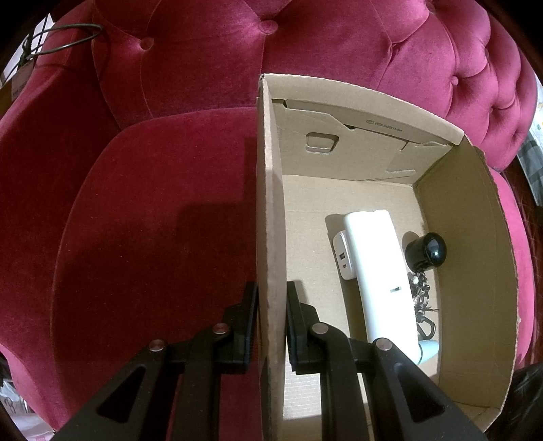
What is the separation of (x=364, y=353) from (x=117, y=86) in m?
0.432

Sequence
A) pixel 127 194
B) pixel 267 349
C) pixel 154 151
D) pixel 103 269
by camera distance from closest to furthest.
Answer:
pixel 267 349 → pixel 103 269 → pixel 127 194 → pixel 154 151

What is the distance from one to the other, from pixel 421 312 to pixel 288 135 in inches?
8.57

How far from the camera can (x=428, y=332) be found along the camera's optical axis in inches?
6.21

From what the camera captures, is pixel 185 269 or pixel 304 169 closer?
pixel 185 269

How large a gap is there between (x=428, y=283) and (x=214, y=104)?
15.20 inches

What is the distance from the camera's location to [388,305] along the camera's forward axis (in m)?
0.130

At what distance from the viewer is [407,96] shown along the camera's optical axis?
0.232 metres

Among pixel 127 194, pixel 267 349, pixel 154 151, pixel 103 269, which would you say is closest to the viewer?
pixel 267 349

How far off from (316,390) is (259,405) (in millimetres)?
50

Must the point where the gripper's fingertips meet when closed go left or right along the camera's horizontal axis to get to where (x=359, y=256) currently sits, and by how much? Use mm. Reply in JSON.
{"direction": "right", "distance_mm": 72}

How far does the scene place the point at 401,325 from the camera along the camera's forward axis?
12.4 cm

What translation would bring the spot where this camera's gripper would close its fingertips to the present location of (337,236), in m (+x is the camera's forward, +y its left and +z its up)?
(0.044, -0.062, 0.032)

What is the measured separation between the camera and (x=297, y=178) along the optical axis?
0.217 metres

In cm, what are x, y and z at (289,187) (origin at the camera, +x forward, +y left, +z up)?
(21.2, -2.5, 4.9)

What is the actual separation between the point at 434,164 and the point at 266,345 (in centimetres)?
26.0

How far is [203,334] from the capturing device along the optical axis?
73mm

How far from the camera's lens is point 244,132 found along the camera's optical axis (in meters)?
0.255

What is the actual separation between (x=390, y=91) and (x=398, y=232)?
236mm

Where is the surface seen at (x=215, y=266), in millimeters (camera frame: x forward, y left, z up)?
(181, 45, -29)

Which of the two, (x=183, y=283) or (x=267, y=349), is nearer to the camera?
(x=267, y=349)

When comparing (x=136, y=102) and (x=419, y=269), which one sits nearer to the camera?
(x=419, y=269)

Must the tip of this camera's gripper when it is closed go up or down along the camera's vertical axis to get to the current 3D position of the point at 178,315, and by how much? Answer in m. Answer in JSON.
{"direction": "down", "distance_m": 0.037}

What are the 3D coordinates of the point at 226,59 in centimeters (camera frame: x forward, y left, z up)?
(21.3, 5.4, 24.3)

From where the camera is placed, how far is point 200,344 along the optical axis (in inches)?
2.65

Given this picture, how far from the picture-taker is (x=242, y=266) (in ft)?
0.595

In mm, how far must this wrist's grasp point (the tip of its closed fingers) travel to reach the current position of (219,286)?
60
